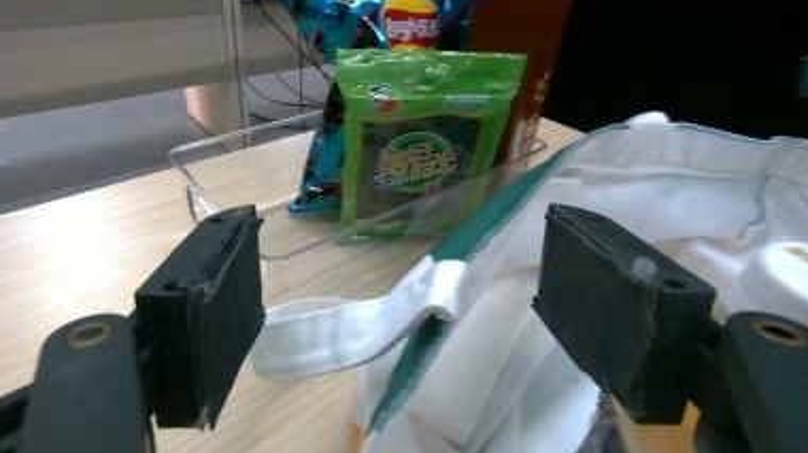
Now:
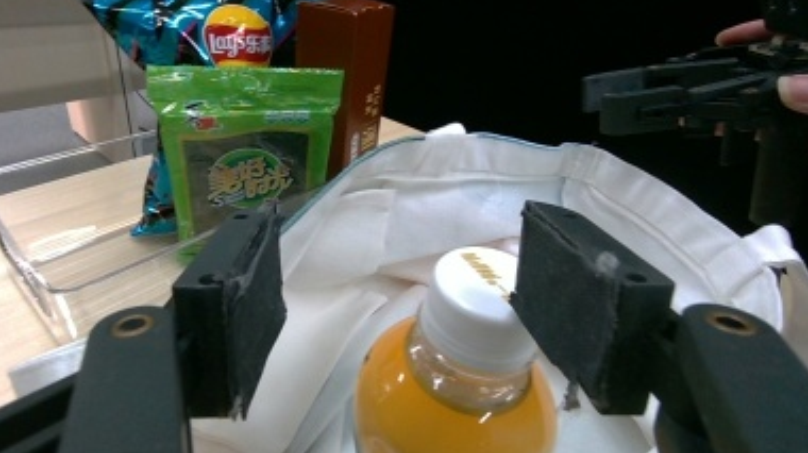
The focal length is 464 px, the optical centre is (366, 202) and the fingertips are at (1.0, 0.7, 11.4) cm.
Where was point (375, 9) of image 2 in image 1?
out of view
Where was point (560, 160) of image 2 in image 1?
[767, 155]
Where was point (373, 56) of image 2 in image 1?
[548, 41]
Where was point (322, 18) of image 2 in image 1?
[504, 1]
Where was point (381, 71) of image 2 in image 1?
[552, 57]
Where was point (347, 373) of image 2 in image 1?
[523, 362]
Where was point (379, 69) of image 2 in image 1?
[551, 55]
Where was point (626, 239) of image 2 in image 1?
out of view
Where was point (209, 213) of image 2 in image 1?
[371, 195]
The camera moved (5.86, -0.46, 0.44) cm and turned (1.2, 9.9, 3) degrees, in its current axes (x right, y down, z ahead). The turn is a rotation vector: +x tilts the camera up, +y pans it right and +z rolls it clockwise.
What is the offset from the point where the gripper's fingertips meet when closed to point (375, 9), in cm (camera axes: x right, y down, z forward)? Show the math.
Same point in image 1: out of view, so can't triangulate
Depth ≈ 31.0 cm
Right of the camera = (x − centre x) × depth / focal length = (375 − 366) × 31.0 / 464 = 0.6 cm
Down from the camera = (y − centre y) × depth / focal length = (9 − 202) × 31.0 / 464 = -12.9 cm
Offset = (right, down, depth) − fingertips = (0.6, -12.9, 31.0) − (1.0, 0.7, 11.4) = (-0.4, -13.6, 19.6) cm
Between the fingers? no
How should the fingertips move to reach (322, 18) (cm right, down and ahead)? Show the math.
Same point in image 1: (504, 1)
Lens distortion: small
With the camera's turn undone = (504, 1) rotated by (-1.2, -9.9, -3) degrees = (410, 14)
Shift in x = 410 − 322 = 88 px
Pixels from centre = 410 − 366 = 44 px
Depth = (focal length × move right − pixels from centre × move ahead) / shift = (464 × 5.86 − 44 × 0.44) / 88 = (2719.04 − 19.36) / 88 = 2699.68 / 88 = 30.7 cm
Right of the camera ≈ -3.0 cm
Down from the camera ≈ -12.3 cm
Offset = (right, down, depth) − fingertips = (-3.0, -12.3, 30.7) − (1.0, 0.7, 11.4) = (-4.0, -13.0, 19.3) cm
Between the fingers? no
